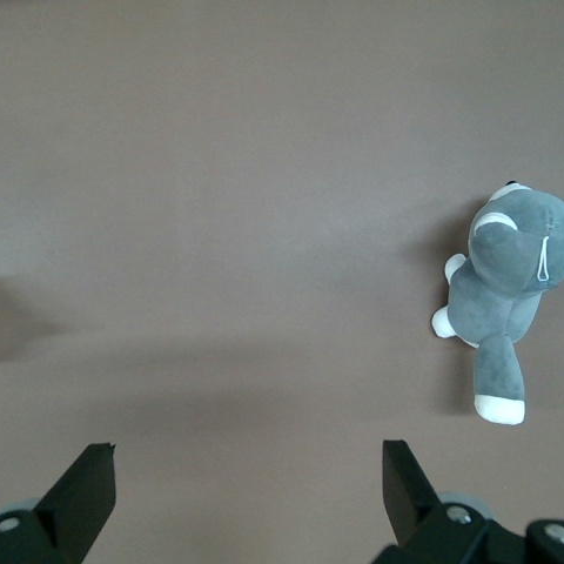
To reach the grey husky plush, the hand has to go right.
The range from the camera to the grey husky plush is 18.1 inches.
